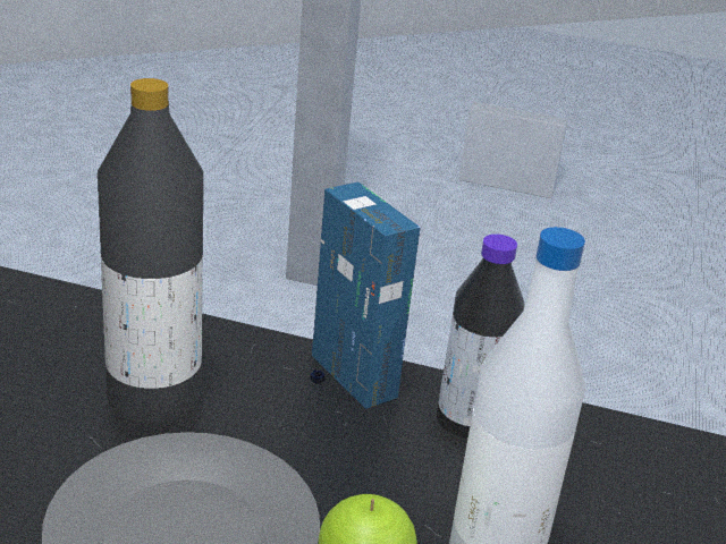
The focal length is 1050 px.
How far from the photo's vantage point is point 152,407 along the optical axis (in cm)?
95.3

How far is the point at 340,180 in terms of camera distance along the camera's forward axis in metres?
2.811

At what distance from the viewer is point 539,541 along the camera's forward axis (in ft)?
2.628

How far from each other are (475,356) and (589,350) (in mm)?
1908

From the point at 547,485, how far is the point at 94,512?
363 mm

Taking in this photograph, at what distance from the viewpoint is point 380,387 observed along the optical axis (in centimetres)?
100.4

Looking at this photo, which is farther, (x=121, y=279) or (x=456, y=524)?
(x=121, y=279)

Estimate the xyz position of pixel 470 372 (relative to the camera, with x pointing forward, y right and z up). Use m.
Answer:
(0.946, 0.097, -0.091)

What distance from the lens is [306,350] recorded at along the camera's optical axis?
1.082m

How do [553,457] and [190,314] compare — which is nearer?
[553,457]

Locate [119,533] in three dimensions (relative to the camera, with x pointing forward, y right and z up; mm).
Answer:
(837, -194, -209)

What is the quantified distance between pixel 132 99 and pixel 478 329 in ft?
1.157

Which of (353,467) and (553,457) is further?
(353,467)

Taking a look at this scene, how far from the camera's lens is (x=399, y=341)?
3.242 ft

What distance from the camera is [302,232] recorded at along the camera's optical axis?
285.8 centimetres

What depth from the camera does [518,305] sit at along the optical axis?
3.034 feet

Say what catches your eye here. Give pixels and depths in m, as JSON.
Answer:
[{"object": "bottle", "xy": [151, 262], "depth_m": 0.875}, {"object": "box", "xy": [363, 291], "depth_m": 0.961}]

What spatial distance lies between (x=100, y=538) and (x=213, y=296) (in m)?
2.025
